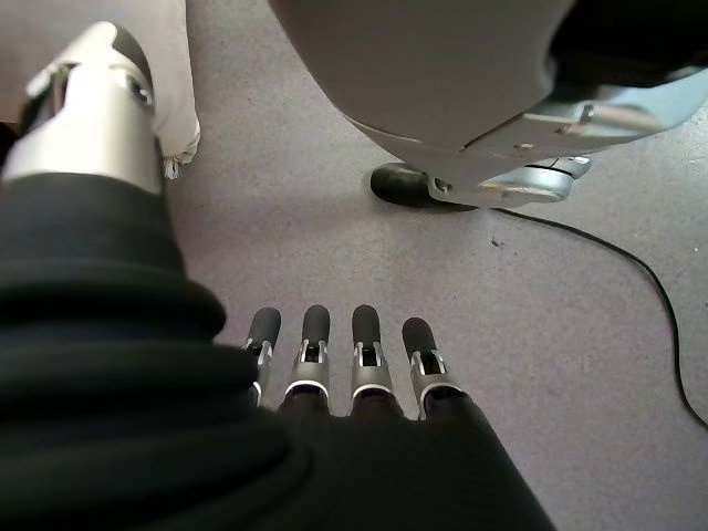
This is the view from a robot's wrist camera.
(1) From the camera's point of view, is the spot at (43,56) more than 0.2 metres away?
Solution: Yes
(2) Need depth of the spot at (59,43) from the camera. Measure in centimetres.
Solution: I'd estimate 40.6 centimetres.
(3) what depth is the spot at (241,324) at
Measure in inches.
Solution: Its depth is about 27.7 inches.
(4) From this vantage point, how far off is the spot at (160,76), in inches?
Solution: 20.7 inches.
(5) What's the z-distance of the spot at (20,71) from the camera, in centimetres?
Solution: The spot at (20,71) sits about 39.3 centimetres away.
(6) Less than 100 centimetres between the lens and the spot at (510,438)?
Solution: Yes
